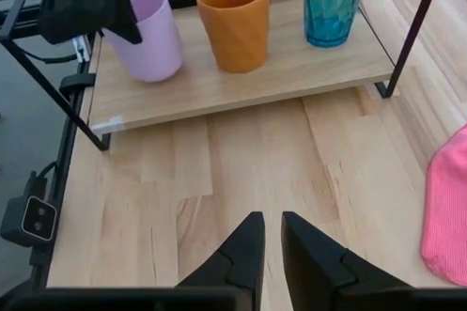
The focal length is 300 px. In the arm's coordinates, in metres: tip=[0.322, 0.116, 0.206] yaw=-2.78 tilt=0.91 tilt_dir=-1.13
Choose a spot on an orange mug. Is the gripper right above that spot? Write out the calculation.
Orange mug: at (233, 33)
Going straight down, the gripper lands at: (282, 307)
Error right in the image: about -0.039 m
Error up in the image: about 0.277 m
Image right, in the arm's axes = (cos(yaw), sin(yaw)) = (cos(-2.78), sin(-2.78)) = (-0.935, -0.354)
Image up, in the arm's axes = (-sin(yaw), cos(yaw)) = (0.354, -0.935)
Move = error right * image right + error up * image up = -0.039 * (-0.935, -0.354) + 0.277 * (0.354, -0.935) = (0.135, -0.245) m
Goal = tip + move = (0.322, 0.116) + (0.135, -0.245) = (0.457, -0.129) m
Length of the move = sqrt(0.135^2 + (-0.245)^2) = 0.280 m
Lined up (within 0.02 m)? 0.280 >= 0.02, so no
